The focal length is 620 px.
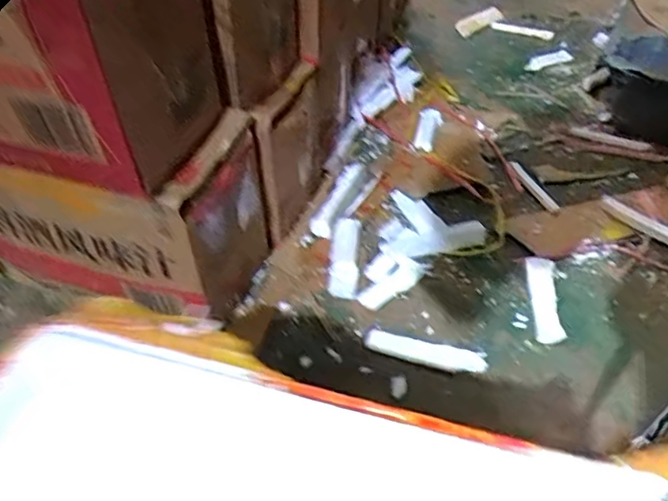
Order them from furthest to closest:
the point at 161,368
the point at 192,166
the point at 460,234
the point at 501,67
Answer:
the point at 501,67
the point at 460,234
the point at 192,166
the point at 161,368

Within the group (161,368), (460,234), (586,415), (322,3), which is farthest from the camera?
(460,234)

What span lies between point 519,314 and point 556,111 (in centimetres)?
50.1

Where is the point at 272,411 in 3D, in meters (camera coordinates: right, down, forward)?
(-0.037, 0.098, 0.379)

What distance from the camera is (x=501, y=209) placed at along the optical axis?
3.065ft

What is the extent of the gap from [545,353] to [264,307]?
1.141ft

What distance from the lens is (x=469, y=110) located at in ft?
3.668

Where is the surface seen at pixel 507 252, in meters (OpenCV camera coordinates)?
(0.242, 0.003, 0.869)

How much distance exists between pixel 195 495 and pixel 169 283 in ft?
1.010

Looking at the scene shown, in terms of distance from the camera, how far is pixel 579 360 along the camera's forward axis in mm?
743

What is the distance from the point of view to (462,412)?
694 mm

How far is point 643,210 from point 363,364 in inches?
20.30

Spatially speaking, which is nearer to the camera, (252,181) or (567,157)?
(252,181)

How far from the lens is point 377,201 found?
3.021 ft

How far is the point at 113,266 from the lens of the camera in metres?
0.699

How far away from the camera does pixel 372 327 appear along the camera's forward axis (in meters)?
0.768

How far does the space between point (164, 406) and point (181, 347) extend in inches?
1.68

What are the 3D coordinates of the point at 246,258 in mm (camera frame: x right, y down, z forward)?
(-116, 11, 826)

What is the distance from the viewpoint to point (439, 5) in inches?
56.63

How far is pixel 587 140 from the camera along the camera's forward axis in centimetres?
107.4

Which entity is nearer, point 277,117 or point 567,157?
point 277,117

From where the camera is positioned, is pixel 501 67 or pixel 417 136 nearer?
pixel 417 136

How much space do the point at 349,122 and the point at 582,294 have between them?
46.5 centimetres
